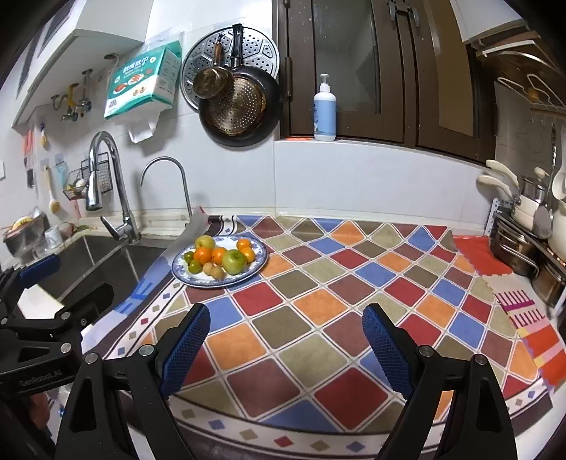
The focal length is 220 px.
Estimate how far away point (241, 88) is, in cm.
42.1
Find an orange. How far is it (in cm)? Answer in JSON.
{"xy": [219, 251], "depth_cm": 44.2}
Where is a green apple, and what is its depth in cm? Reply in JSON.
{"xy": [234, 261], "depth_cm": 40.9}
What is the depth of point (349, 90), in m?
0.493
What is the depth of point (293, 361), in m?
0.256
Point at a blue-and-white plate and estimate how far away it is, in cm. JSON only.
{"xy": [179, 267], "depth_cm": 43.5}
